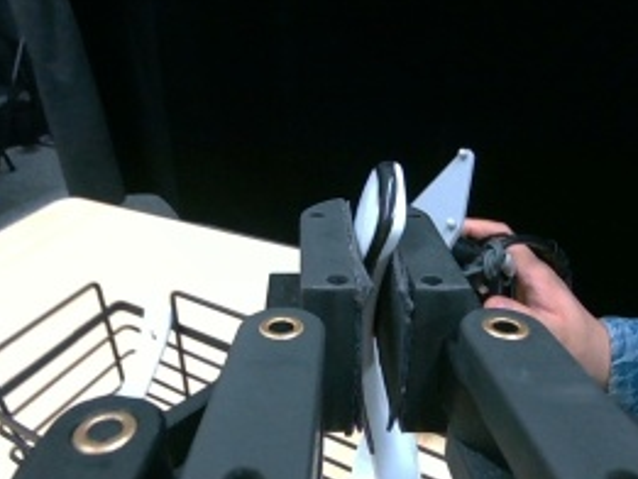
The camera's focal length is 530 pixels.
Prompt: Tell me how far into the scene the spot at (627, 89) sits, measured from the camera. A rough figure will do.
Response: roughly 85 cm

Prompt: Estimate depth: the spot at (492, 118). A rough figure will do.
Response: roughly 98 cm

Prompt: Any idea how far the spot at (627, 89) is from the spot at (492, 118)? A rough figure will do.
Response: roughly 22 cm

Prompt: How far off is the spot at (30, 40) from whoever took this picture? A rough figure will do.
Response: roughly 133 cm

